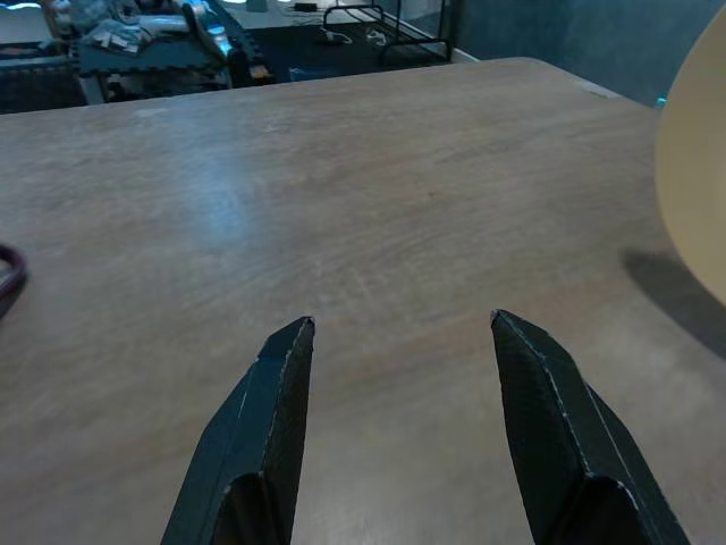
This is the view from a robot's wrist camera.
Q: Quick one: depth of pixel (570, 164)?
A: about 14.5 inches
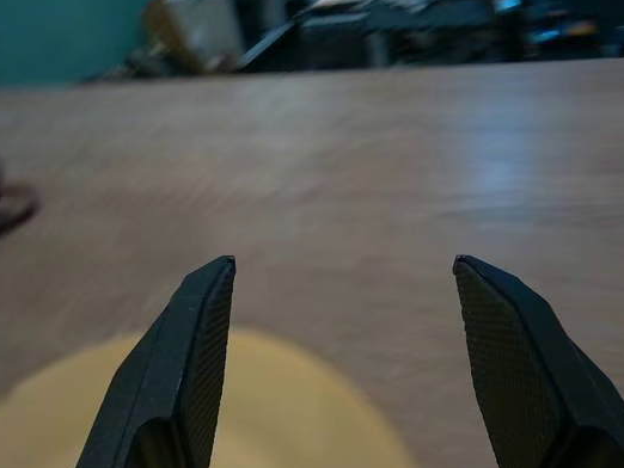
Q: Quick one: depth of pixel (580, 386)?
A: about 2.8 inches
